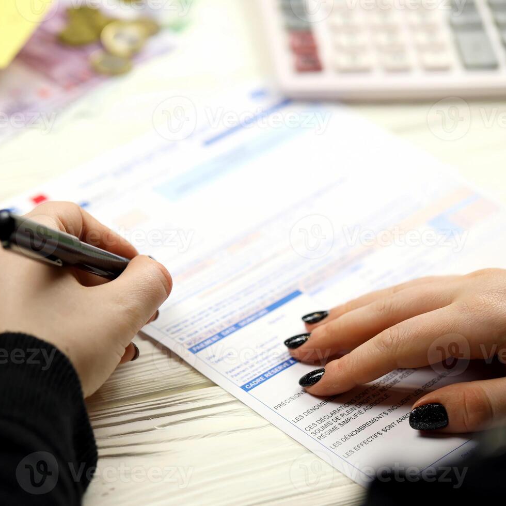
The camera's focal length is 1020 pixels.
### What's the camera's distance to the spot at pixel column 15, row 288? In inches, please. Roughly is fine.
22

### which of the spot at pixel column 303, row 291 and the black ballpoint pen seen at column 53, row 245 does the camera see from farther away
spot at pixel column 303, row 291

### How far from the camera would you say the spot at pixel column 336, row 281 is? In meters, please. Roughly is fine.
0.69

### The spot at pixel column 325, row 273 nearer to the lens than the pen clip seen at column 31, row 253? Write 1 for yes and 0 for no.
0

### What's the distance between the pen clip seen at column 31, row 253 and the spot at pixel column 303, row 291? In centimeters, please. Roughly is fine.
22

